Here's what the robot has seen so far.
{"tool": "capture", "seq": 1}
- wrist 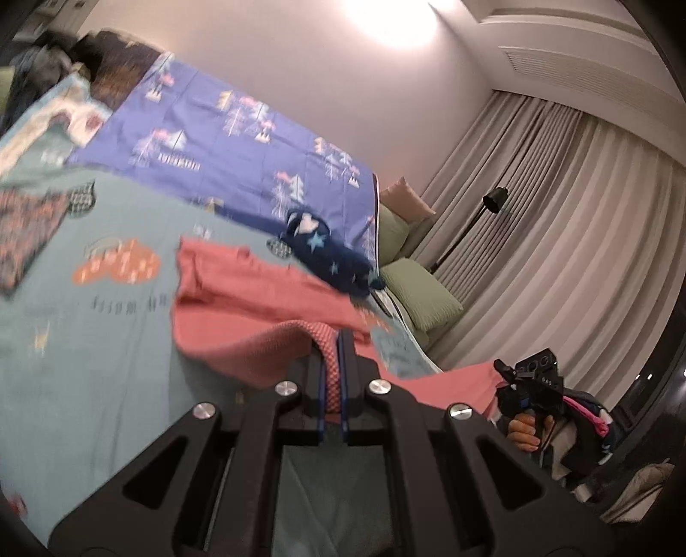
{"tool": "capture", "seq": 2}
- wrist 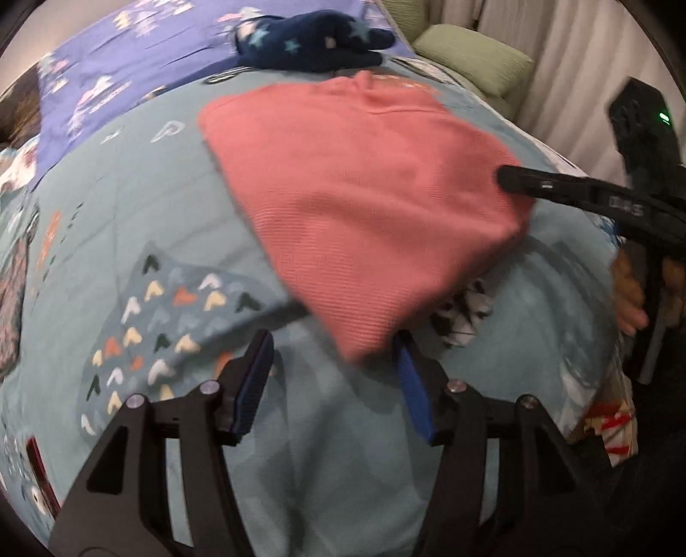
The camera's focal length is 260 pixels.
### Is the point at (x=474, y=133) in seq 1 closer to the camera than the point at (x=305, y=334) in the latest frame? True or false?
false

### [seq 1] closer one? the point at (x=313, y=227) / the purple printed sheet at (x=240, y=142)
the point at (x=313, y=227)

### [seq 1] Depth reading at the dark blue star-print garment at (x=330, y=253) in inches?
26.4 inches

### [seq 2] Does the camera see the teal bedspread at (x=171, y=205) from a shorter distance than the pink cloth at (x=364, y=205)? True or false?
false

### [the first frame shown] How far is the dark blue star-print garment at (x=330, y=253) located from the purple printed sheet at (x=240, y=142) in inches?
30.8 inches

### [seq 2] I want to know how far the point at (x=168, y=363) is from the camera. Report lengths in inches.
4.7 inches

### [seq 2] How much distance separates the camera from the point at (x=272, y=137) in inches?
6.8 inches

